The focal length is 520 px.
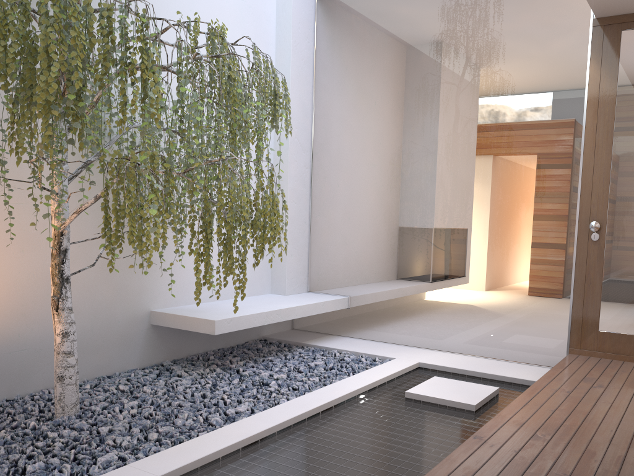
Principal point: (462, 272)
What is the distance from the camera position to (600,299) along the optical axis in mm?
3866

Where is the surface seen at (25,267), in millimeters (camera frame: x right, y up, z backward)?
(-2620, 35, -3114)

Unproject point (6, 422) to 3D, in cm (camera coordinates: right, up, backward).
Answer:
(-240, -79, -275)

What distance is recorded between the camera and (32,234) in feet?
10.3

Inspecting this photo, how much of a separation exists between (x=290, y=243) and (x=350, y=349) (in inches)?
46.5

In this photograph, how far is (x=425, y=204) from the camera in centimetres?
446

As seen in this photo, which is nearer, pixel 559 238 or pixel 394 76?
pixel 559 238

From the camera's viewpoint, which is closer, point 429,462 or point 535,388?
point 429,462

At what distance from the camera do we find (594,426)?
252cm

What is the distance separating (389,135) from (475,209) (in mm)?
1070

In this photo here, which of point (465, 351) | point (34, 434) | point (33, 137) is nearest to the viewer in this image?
point (33, 137)

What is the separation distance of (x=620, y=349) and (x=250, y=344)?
122 inches

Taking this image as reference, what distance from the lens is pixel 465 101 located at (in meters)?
4.24

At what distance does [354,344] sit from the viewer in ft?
15.1

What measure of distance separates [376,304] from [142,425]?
2.22m

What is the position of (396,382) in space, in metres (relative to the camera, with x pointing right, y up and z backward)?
(-0.47, -0.78, -3.74)

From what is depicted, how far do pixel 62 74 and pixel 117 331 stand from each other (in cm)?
180

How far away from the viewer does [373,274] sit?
4727 millimetres

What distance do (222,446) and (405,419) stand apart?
3.23 feet

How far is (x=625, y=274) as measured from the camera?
149 inches

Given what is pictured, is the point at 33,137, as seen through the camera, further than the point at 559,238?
No

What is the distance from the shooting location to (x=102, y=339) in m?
3.55

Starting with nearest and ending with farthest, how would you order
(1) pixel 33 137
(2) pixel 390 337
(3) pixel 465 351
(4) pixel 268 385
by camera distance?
(1) pixel 33 137
(4) pixel 268 385
(3) pixel 465 351
(2) pixel 390 337
